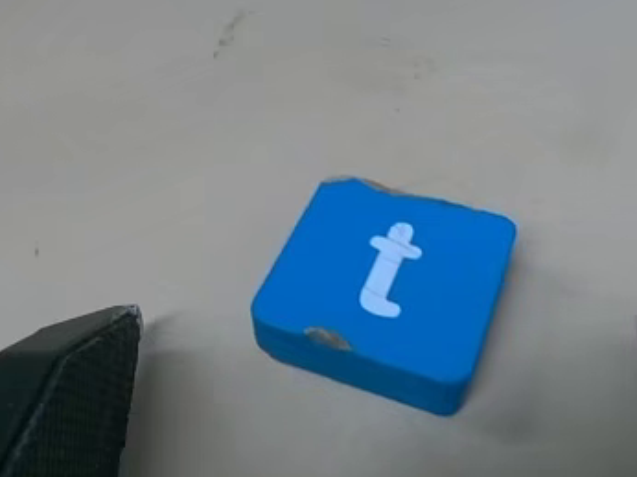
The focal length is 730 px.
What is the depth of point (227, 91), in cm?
14.8
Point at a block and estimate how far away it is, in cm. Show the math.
Position in the image: (378, 297)
Endpoints: (283, 252), (491, 322)
Apparent size = sqrt((491 - 283)^2 + (322 - 252)^2) = 219 px
Real size: about 3.0 cm
Depth = focal length * real size / apparent size = 730 * 3.0 / 219 = 10.0 cm
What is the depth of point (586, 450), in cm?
9.7
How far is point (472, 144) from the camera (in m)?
0.136
